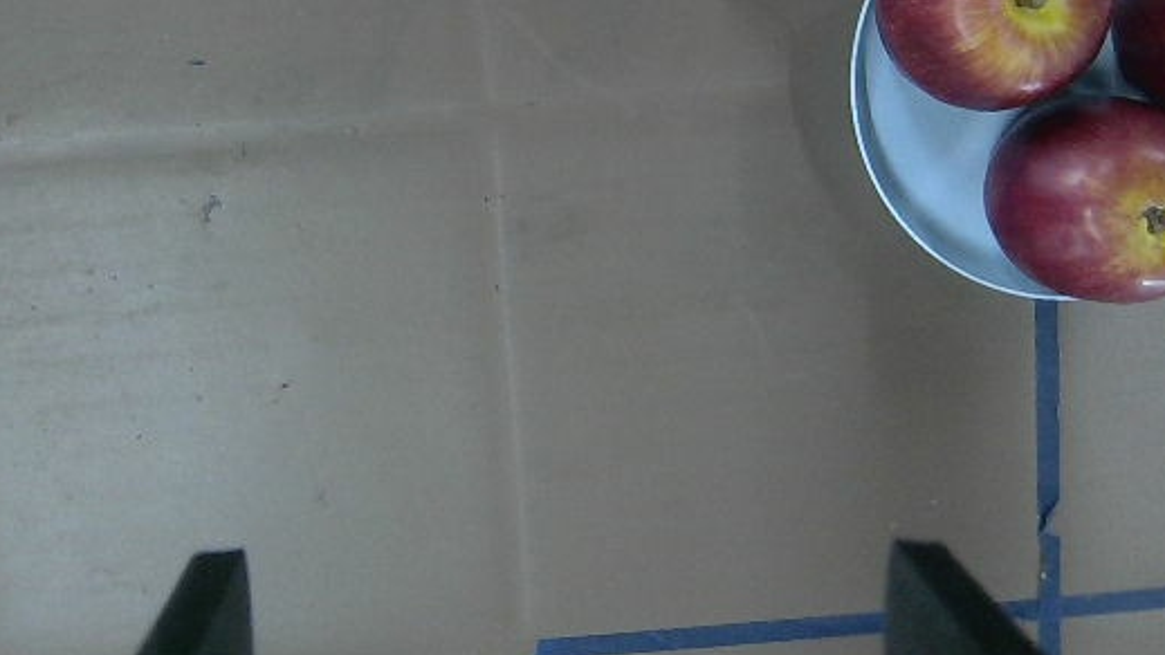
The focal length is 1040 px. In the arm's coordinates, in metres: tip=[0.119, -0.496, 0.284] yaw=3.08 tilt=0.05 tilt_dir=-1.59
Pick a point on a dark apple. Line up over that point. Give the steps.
Dark apple: at (1157, 14)
Spot straight below the gripper: (518, 303)
Gap right in the image ≈ 0.237 m
Gap up in the image ≈ 0.112 m
Image right, in the arm's axes = (cos(yaw), sin(yaw)) = (cos(3.08), sin(3.08)) = (-0.998, 0.062)
Image up, in the arm's axes = (-sin(yaw), cos(yaw)) = (-0.062, -0.998)
Move = gap right · image right + gap up · image up = 0.237 · (-0.998, 0.062) + 0.112 · (-0.062, -0.998) = (-0.243, -0.097) m
Target = tip + move = (0.119, -0.496) + (-0.243, -0.097) = (-0.124, -0.593) m
Distance to move = √((-0.243)² + (-0.097)²) = 0.262 m
Lined up to begin with (within 0.02 m)? 0.262 ≥ 0.02, so no
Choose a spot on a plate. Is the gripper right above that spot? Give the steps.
Plate: at (925, 149)
Spot straight below the gripper: (518, 303)
Gap right in the image ≈ 0.166 m
Gap up in the image ≈ 0.062 m
Image right, in the arm's axes = (cos(yaw), sin(yaw)) = (cos(3.08), sin(3.08)) = (-0.998, 0.062)
Image up, in the arm's axes = (-sin(yaw), cos(yaw)) = (-0.062, -0.998)
Move = gap right · image right + gap up · image up = 0.166 · (-0.998, 0.062) + 0.062 · (-0.062, -0.998) = (-0.170, -0.052) m
Target = tip + move = (0.119, -0.496) + (-0.170, -0.052) = (-0.051, -0.548) m
Distance to move = √((-0.170)² + (-0.052)²) = 0.178 m
Lined up (within 0.02 m)? 0.178 ≥ 0.02, so no
